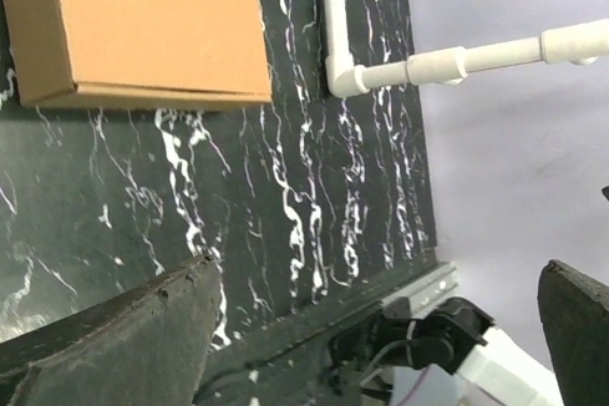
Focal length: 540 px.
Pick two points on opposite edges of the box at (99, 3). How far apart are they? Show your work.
True size ≈ 18.8 cm
Edge pixels: (4, 3), (258, 3)
Size in pixels = 258 − 4 = 254 px
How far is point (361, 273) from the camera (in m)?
0.706
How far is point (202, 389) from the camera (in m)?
0.469
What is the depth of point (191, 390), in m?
0.129
